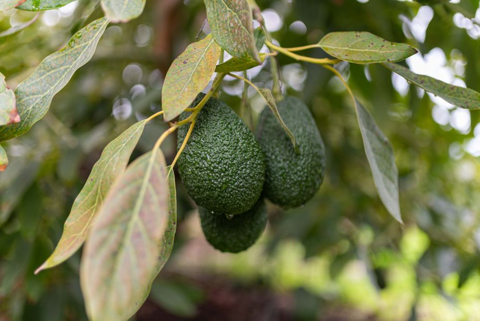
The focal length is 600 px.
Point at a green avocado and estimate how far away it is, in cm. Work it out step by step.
Location: (221, 159)
Opposite edges: (202, 93), (235, 213)
Apparent span = √((235 - 202)² + (213 - 93)²) = 124 px
Real span ≈ 10.3 cm
Distance from the camera = focal length · real span / apparent span = 600 · 10.3 / 124 = 49.8 cm
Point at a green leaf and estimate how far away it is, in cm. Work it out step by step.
Location: (94, 194)
Opposite edges: (37, 272), (138, 121)
Apparent span = √((138 - 37)² + (272 - 121)²) = 182 px
Real span ≈ 13.3 cm
Distance from the camera = focal length · real span / apparent span = 600 · 13.3 / 182 = 43.8 cm
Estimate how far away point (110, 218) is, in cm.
36.5
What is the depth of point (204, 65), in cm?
44.9
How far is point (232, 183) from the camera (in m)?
0.490
